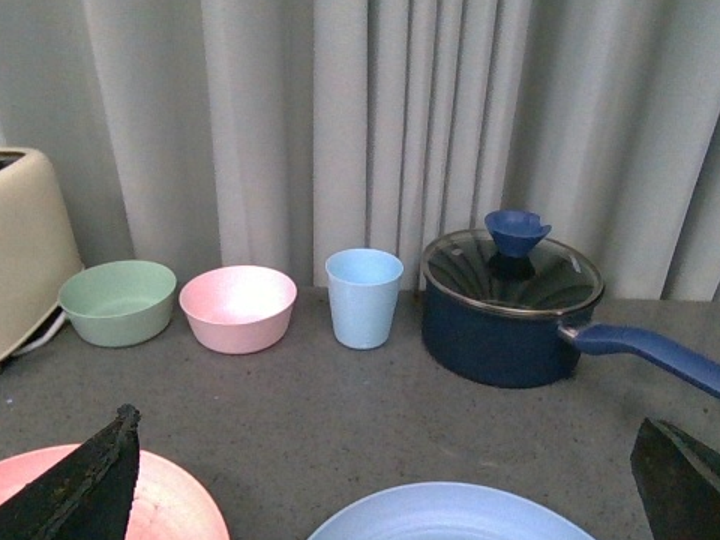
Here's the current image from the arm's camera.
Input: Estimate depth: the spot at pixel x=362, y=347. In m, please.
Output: 0.599 metres
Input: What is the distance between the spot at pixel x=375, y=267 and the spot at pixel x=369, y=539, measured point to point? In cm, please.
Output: 30.9 centimetres
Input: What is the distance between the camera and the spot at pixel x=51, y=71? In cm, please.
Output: 62.7 centimetres
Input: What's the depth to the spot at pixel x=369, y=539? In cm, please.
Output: 38.2 centimetres
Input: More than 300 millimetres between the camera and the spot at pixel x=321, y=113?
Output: Yep
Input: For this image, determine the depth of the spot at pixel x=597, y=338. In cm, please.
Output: 49.5 centimetres
